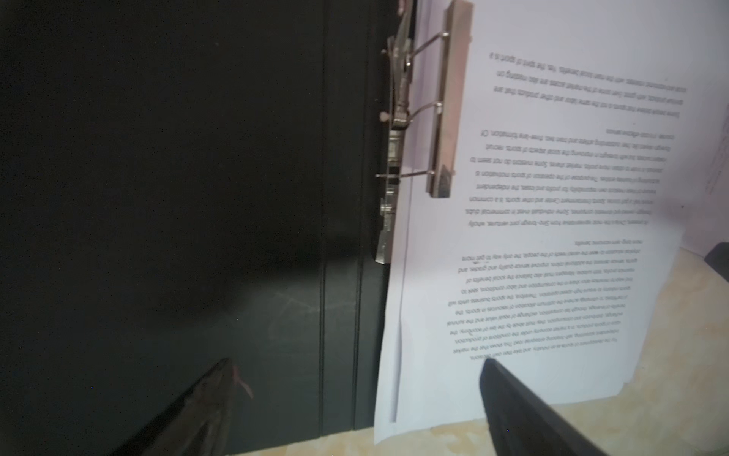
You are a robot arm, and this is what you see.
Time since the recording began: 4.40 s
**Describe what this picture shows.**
An open black binder with a metal ring mechanism holds white sheets of printed text that appear upside down, on a light tan surface, with dark gripper fingers at the bottom edge.

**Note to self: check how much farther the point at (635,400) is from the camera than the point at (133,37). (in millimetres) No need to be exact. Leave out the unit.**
140

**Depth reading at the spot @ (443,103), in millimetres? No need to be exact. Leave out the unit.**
102

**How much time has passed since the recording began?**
4.40 s have passed since the recording began.

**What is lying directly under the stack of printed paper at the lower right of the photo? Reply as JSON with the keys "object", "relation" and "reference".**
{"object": "light tan surface", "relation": "under", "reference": "stack of printed paper"}

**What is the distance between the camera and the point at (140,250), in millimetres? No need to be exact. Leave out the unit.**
104

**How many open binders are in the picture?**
There is one open binder.

